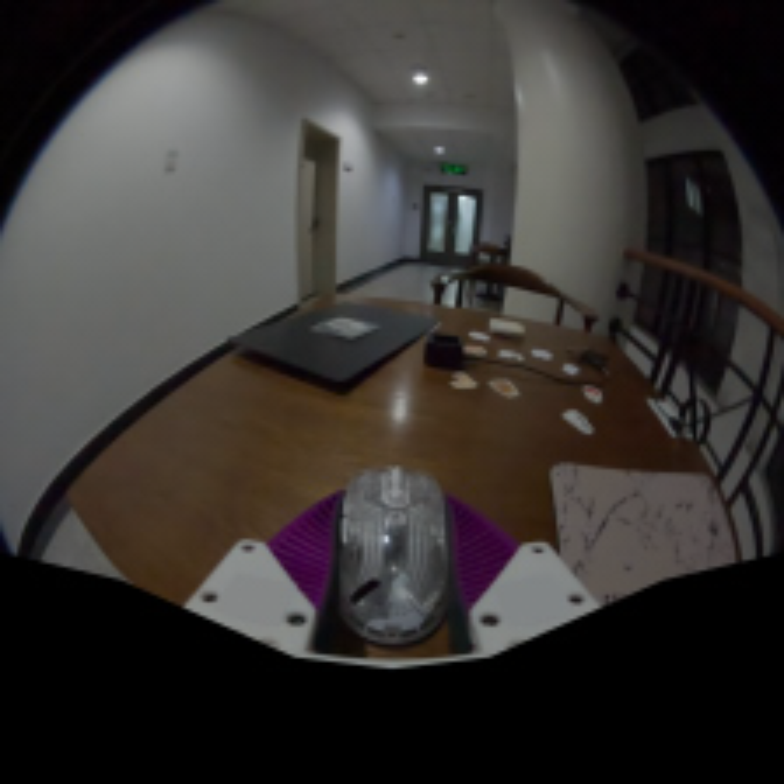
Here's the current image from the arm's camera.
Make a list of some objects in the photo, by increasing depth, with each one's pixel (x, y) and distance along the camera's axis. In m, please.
- small sticker: [575, 418]; 0.313 m
- small sticker: [505, 386]; 0.369 m
- small sticker: [460, 379]; 0.378 m
- black power adapter: [442, 351]; 0.401 m
- black laptop: [341, 344]; 0.433 m
- white small box: [498, 327]; 0.539 m
- wooden chair: [519, 278]; 1.213 m

